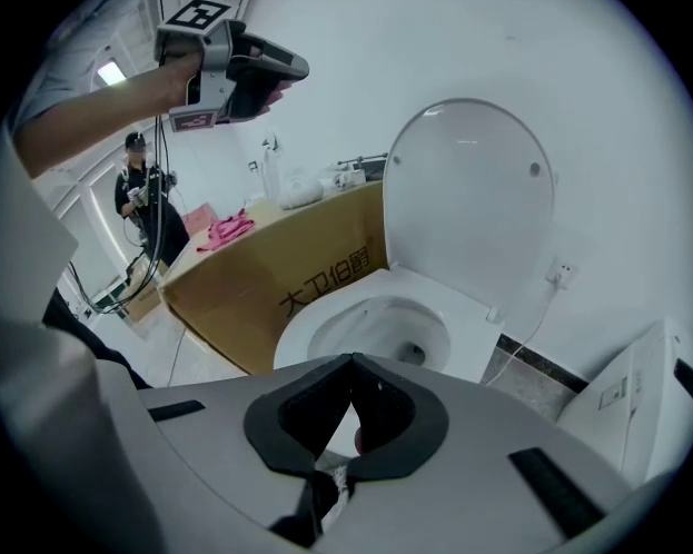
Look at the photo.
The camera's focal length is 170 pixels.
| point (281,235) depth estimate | 38.0 centimeters. |
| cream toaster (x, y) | Not found. |
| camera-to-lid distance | 24.8 centimeters. |
